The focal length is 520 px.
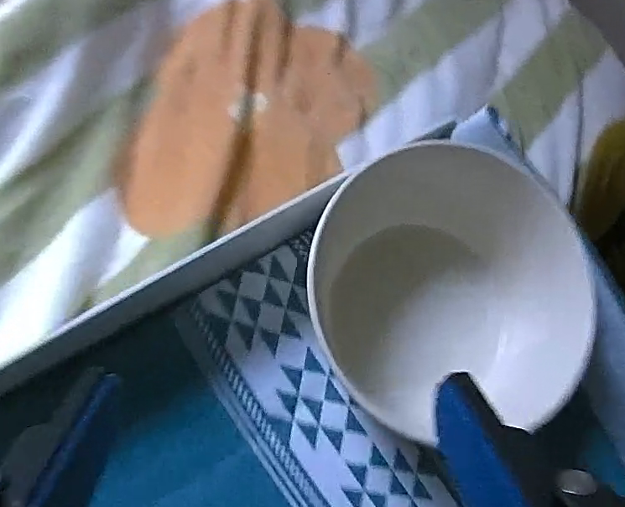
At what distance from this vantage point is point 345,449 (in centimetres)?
20.5

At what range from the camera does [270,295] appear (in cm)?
21.9

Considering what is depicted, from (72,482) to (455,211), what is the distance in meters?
0.175

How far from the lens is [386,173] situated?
7.56 inches

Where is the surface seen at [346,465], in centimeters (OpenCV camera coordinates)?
(1.5, 8.8, 20.3)

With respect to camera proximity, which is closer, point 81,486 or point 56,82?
point 81,486

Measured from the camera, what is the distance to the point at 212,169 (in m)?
0.432

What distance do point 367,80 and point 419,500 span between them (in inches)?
16.01

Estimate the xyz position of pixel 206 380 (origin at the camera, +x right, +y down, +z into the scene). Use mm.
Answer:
(-43, 52, 203)

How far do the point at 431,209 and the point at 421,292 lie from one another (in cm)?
3.5

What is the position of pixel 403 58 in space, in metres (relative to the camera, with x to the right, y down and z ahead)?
(0.098, -0.206, 0.514)

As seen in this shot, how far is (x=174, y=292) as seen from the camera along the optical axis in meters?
0.199

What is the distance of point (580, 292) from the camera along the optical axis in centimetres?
18.2

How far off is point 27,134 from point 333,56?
306 mm

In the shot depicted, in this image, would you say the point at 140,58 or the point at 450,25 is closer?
the point at 140,58

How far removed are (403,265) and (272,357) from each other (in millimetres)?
67

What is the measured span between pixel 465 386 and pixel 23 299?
1.240 feet

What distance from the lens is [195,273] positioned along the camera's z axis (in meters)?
0.197

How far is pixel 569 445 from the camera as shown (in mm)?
219

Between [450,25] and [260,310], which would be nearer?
[260,310]

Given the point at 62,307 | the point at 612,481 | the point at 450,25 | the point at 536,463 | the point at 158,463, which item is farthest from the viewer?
the point at 450,25

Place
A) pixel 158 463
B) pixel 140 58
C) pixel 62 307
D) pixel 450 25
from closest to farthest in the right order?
pixel 158 463 → pixel 62 307 → pixel 140 58 → pixel 450 25

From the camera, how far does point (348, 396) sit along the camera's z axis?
0.699ft
